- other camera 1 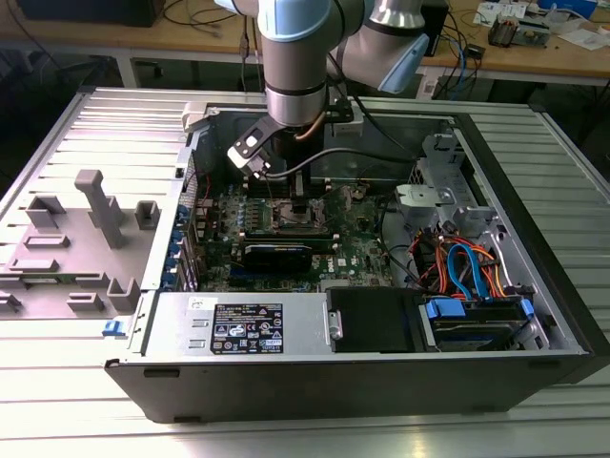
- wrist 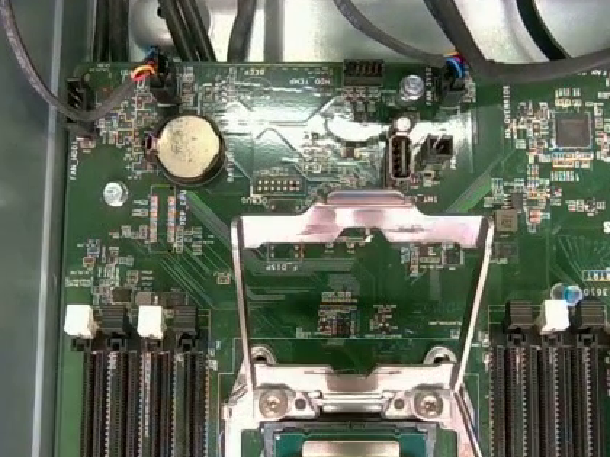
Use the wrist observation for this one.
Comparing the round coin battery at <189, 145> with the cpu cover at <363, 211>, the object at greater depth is the round coin battery.
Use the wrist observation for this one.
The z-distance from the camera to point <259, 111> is 188 mm.
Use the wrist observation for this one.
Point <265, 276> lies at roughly 180 mm from the camera.
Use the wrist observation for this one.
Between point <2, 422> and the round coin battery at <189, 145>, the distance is 94 mm.
